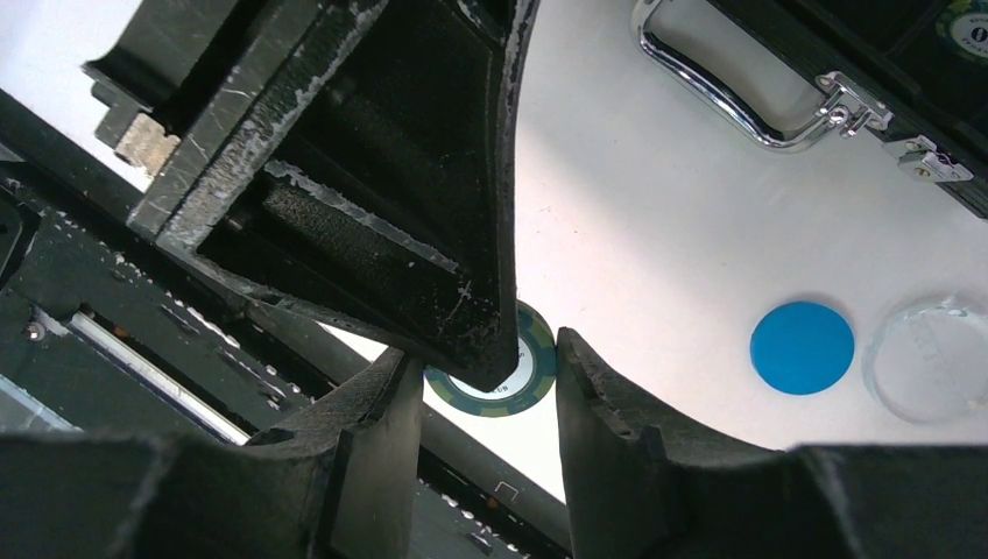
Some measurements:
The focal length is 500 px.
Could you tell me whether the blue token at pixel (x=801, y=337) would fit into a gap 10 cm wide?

Yep

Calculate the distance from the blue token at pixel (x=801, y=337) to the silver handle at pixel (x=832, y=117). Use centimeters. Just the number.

11.2

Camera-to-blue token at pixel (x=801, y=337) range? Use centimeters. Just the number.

26.1

